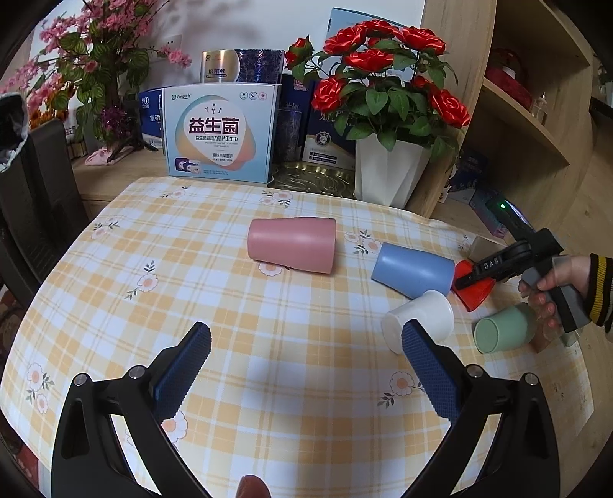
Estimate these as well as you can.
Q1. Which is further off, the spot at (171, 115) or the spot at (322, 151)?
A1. The spot at (322, 151).

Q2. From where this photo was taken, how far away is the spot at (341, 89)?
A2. 0.307 m.

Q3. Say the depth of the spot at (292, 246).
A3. 0.275 m.

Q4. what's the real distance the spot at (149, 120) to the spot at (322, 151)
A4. 0.605 m.

